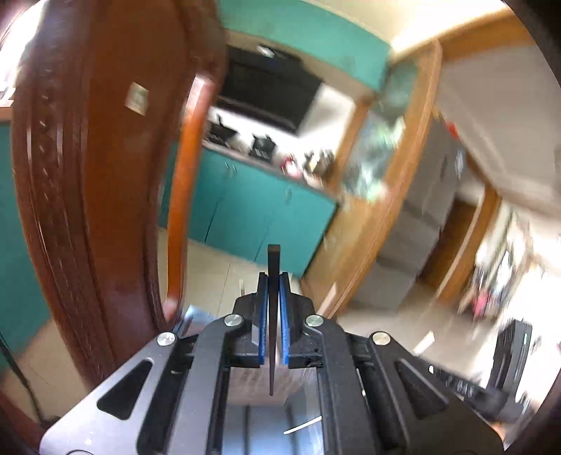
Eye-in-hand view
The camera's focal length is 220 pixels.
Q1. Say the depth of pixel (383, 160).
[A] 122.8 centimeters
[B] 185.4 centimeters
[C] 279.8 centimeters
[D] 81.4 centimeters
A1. A

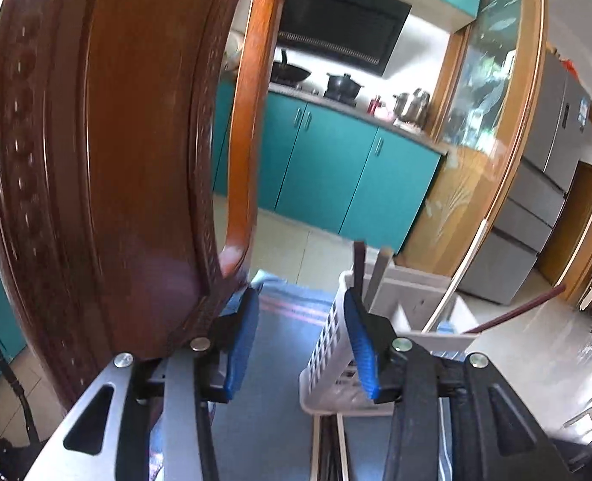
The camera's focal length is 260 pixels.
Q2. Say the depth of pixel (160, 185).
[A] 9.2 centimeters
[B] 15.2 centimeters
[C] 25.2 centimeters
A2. B

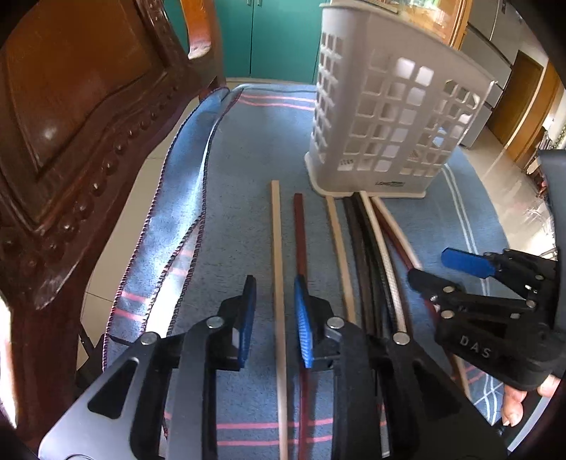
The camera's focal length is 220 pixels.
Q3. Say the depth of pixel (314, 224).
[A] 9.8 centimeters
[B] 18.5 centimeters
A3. B

